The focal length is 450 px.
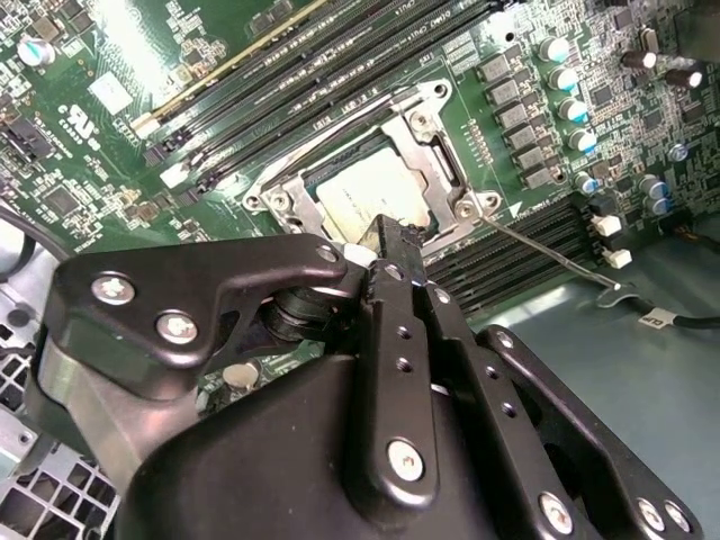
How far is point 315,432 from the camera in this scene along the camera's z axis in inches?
2.79

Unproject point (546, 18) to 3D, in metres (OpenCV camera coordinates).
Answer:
(0.072, -0.096, 0.169)

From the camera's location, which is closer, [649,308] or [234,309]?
[234,309]

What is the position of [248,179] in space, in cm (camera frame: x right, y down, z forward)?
(-4.9, -3.9, 19.7)

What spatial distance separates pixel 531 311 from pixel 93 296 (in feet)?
0.697

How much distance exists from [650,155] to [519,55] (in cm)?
7.9

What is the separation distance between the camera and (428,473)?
0.216ft

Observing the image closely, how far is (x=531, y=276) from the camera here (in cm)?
22.6

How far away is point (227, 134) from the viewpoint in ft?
0.604

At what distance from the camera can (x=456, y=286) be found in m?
0.227

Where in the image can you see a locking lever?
(551,250)

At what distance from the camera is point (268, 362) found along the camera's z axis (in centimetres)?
25.1

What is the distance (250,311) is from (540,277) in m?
0.173

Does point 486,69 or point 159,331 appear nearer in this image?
point 159,331

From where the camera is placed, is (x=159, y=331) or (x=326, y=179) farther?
(x=326, y=179)

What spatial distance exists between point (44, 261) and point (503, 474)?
247 mm

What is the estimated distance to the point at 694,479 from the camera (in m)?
0.143

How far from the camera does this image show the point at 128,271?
0.078 metres
